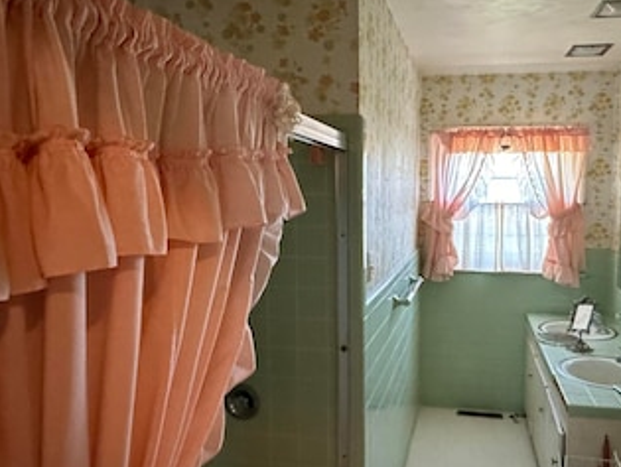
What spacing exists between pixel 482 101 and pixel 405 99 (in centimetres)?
78

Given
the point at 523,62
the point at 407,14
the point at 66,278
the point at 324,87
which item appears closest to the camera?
the point at 66,278

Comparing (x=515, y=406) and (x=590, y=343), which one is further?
(x=515, y=406)

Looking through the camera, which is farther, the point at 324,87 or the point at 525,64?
the point at 525,64

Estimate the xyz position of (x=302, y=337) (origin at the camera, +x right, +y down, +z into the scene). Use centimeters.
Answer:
(-1, 38, 186)

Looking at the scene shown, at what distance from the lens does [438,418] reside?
3315 millimetres

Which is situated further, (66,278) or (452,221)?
(452,221)

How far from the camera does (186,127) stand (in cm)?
90

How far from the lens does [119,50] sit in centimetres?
79

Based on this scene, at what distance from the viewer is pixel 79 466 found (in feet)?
2.31

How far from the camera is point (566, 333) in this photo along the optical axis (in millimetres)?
2703

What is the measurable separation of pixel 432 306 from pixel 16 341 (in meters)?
3.04

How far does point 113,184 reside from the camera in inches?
28.6

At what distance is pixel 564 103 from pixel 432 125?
0.87 metres

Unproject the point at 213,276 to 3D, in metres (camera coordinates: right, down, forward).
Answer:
(-0.16, 0.08, 0.94)

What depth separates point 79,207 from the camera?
0.65 metres

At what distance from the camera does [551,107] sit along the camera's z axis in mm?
3058

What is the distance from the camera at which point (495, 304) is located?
3287 mm

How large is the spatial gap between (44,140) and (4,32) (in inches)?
5.0

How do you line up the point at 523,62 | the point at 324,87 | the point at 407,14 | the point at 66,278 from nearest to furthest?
the point at 66,278 → the point at 324,87 → the point at 407,14 → the point at 523,62

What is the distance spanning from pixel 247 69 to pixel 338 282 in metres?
0.95

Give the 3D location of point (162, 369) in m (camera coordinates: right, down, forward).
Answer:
(-0.22, 0.22, 0.85)

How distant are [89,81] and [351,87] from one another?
1086 millimetres
